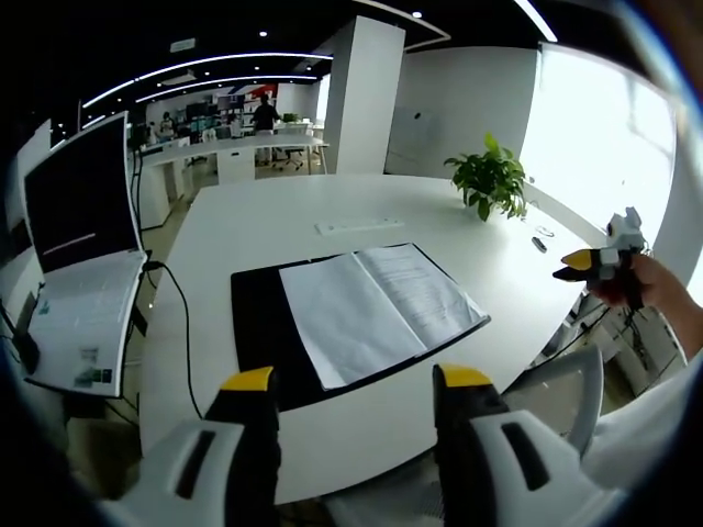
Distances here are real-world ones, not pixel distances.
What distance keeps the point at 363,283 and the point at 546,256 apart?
0.875 meters

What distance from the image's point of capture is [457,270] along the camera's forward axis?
1.893 feet

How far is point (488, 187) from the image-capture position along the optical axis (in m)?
0.792

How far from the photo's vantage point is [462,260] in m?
0.623

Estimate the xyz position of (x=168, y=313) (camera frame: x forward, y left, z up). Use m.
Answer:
(0.346, 0.375, -0.100)

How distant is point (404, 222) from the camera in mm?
780

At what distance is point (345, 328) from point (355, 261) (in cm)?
18.8

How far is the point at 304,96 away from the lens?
5.597m

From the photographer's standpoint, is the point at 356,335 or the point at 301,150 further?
the point at 301,150

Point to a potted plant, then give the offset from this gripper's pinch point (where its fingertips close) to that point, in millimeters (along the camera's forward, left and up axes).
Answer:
[491, 181], offset (667, -553, 393)

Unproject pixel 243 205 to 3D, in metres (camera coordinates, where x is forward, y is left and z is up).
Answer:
(0.761, 0.409, 0.212)

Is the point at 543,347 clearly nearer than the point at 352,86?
Yes

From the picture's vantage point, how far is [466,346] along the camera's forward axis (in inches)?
14.91

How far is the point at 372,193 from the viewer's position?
986 millimetres

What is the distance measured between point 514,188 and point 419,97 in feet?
10.084

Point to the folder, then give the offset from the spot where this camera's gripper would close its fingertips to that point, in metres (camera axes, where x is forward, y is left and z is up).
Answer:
(352, 313), offset (0.299, 0.009, -0.032)

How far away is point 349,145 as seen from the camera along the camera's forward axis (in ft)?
8.989

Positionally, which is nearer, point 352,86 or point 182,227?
point 182,227

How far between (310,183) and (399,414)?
979 millimetres
